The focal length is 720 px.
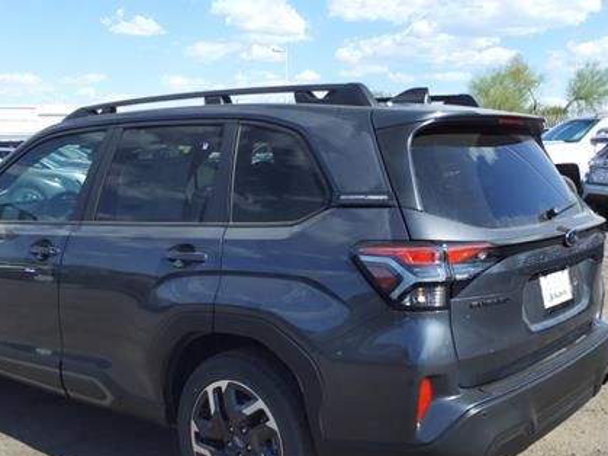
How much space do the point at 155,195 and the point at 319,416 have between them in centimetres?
136

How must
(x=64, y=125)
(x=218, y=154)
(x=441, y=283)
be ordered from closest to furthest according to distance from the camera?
(x=441, y=283) → (x=218, y=154) → (x=64, y=125)

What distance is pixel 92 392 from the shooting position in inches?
141

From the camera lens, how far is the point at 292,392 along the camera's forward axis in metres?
2.86

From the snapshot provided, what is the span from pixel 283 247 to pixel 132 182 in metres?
1.09

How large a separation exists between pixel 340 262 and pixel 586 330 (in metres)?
1.41

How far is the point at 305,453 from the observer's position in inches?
111

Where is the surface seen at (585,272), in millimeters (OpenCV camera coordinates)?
(1302, 205, 3350)

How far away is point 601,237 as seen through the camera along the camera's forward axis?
11.7 feet

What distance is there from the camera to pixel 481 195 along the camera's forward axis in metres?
2.92

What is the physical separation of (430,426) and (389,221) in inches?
29.4

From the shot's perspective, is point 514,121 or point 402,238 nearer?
point 402,238

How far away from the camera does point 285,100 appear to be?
3388 mm

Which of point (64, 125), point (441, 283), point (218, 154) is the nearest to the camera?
point (441, 283)

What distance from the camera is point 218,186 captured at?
10.4ft

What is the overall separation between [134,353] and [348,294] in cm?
123

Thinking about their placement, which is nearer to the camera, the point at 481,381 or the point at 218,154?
the point at 481,381

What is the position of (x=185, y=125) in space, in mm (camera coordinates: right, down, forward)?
(-560, -480, 3416)

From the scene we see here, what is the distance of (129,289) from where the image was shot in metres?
3.31

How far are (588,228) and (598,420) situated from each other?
130 centimetres

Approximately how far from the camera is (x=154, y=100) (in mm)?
3781

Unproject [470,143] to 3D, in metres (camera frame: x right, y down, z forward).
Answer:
(0.71, -0.36, 3.08)

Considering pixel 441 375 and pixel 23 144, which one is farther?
pixel 23 144
